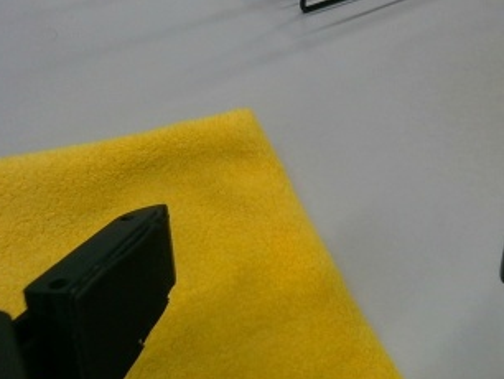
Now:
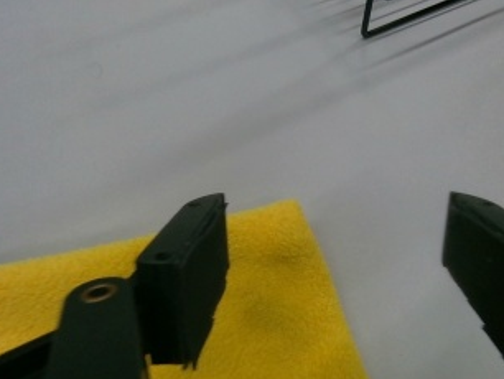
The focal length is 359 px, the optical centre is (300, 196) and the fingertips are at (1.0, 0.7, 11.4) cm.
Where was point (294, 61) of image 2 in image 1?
[241, 29]
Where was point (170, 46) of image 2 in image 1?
[123, 17]
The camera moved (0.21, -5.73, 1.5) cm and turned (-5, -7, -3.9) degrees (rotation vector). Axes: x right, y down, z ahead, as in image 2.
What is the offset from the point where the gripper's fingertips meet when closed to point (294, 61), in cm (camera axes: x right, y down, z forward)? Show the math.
Match in image 1: (241, 29)
Lens distortion: small
With the camera's turn undone = (241, 29) rotated by (5, 7, 3.9) degrees = (297, -11)
Disparity in y = -11 - 61 = -72 px
Pixels from centre = -11 - 196 = -207 px
Depth = (focal length · move down - pixels from centre · move ahead) / disparity = (359 · (-5.73) - (-207) · 1.5) / (-72) = (-2057.07 - (-310.5)) / (-72) = -1746.57 / (-72) = 24.3 cm
Right of the camera = (x - centre x) · depth / focal length = (294 - 300) · 24.3 / 359 = -0.4 cm
Down from the camera = (y - centre y) · depth / focal length = (61 - 196) · 24.3 / 359 = -9.1 cm
Offset = (right, down, depth) - fingertips = (-0.4, -9.1, 24.3) - (1.0, 0.7, 11.4) = (-1.4, -9.8, 12.9) cm
If I closed now, would that point be between the fingertips? no
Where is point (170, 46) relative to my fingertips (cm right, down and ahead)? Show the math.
Match in image 1: (123, 17)
Lens distortion: small
With the camera's turn undone = (123, 17) rotated by (5, 7, 3.9) degrees = (181, -24)
Disparity in y = -24 - 46 = -70 px
Pixels from centre = -24 - 196 = -220 px
Depth = (focal length · move down - pixels from centre · move ahead) / disparity = (359 · (-5.73) - (-220) · 1.5) / (-70) = (-2057.07 - (-330)) / (-70) = -1727.07 / (-70) = 24.7 cm
Right of the camera = (x - centre x) · depth / focal length = (170 - 300) · 24.7 / 359 = -8.9 cm
Down from the camera = (y - centre y) · depth / focal length = (46 - 196) · 24.7 / 359 = -10.3 cm
Offset = (right, down, depth) - fingertips = (-8.9, -10.3, 24.7) - (1.0, 0.7, 11.4) = (-9.9, -11.0, 13.3) cm
If I closed now, would that point be between the fingertips? no
